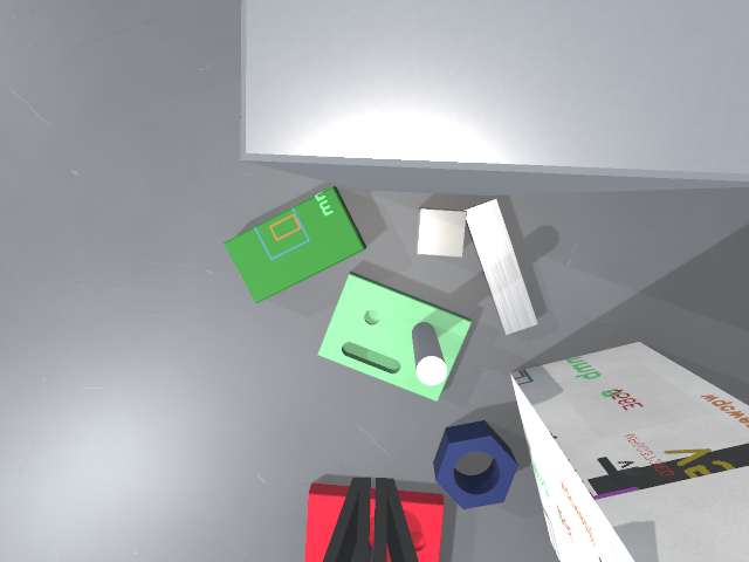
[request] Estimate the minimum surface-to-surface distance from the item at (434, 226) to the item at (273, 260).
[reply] About 26 mm
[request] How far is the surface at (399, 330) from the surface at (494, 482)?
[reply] About 97 mm
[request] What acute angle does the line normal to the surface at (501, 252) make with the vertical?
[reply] About 0 deg
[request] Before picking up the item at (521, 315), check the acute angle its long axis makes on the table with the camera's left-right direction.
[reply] About 70 deg
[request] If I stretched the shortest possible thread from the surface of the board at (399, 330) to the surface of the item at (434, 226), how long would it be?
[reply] About 23 mm
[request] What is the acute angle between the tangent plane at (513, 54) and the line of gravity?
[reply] About 90 deg
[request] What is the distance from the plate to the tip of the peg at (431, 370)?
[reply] About 63 mm
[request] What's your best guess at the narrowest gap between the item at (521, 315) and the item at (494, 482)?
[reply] About 52 mm
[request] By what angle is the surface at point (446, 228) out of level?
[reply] About 0 deg
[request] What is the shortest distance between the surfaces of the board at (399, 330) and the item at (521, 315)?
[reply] About 15 mm
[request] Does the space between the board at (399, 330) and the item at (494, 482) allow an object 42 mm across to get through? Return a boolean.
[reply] False
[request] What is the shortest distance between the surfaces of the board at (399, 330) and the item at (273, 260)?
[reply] About 8 mm
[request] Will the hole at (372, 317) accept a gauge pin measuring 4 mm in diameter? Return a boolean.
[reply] True
